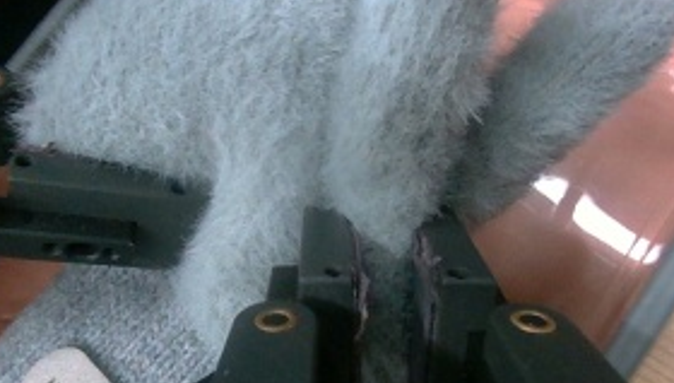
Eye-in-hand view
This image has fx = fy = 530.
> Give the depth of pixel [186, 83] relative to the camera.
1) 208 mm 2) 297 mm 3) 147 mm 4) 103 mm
4) 103 mm
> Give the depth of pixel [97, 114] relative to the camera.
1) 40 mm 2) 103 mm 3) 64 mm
2) 103 mm
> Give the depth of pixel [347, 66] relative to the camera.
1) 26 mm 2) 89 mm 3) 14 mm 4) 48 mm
2) 89 mm
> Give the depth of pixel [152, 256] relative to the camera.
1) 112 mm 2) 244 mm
1) 112 mm
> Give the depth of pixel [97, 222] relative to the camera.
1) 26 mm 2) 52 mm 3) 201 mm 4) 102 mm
4) 102 mm
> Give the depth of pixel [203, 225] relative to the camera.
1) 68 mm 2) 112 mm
2) 112 mm
